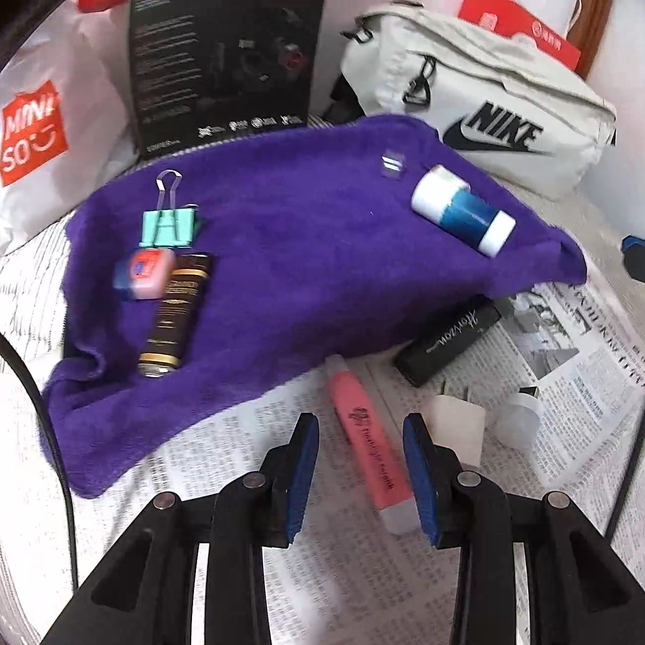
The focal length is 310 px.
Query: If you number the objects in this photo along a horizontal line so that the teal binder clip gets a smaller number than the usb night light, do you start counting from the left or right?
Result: Left.
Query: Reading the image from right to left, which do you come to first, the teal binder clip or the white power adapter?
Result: The white power adapter.
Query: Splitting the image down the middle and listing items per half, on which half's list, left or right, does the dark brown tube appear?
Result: Left.
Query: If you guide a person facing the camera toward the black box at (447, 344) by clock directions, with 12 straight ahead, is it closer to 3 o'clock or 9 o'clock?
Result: 9 o'clock.
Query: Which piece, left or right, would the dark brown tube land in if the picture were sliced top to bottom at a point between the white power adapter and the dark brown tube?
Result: Left.
